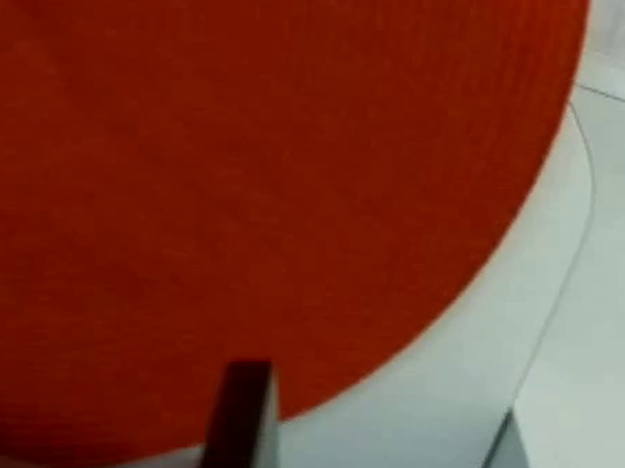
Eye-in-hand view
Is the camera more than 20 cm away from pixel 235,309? yep
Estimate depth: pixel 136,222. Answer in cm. Roughly 34.8 cm from the viewpoint.
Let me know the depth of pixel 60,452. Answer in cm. Depth: 38.2 cm.
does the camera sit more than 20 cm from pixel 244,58 yep
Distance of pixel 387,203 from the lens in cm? I'd say 34.1 cm.
